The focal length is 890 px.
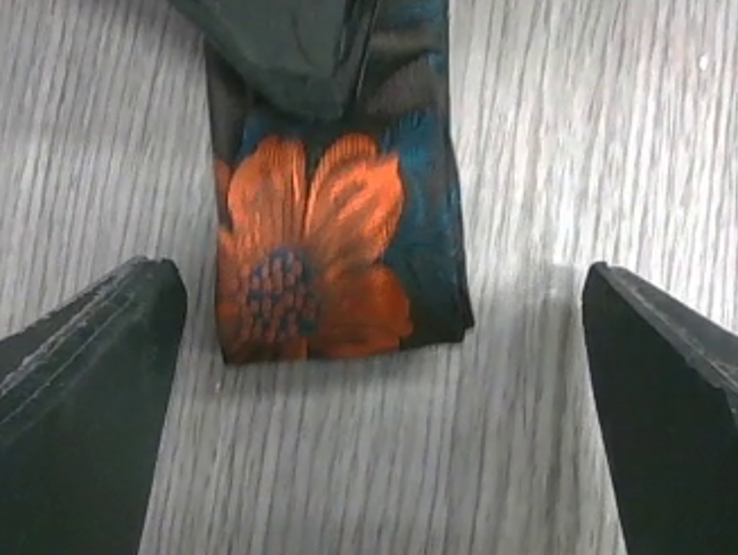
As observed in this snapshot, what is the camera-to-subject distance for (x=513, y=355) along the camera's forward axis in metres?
0.162

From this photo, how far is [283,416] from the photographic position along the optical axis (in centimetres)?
15.9

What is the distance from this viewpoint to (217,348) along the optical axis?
0.159 m

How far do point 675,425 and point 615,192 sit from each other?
0.223 feet

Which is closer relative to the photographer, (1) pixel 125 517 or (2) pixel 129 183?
(1) pixel 125 517

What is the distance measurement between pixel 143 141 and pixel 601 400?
0.091 metres

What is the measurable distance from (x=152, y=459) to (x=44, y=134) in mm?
62

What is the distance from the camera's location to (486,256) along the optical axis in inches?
6.38

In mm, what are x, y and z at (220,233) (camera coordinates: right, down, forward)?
(-25, -8, 149)

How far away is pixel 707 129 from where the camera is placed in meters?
0.165

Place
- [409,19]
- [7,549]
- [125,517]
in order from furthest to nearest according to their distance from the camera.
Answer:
[409,19] > [125,517] > [7,549]

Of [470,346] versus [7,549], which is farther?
[470,346]

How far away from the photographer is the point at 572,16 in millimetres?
164

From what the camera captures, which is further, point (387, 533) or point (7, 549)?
point (387, 533)

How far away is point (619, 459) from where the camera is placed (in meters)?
0.131

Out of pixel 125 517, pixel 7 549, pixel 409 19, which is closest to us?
pixel 7 549

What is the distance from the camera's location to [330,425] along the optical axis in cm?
16.0

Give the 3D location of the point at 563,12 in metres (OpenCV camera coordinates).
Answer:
(0.037, -0.051, 0.164)

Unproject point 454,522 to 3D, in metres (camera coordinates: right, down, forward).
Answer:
(0.015, 0.042, 0.160)

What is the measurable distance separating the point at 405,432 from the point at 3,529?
8.4 centimetres

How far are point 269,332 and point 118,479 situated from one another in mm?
35

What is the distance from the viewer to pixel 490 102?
163 millimetres
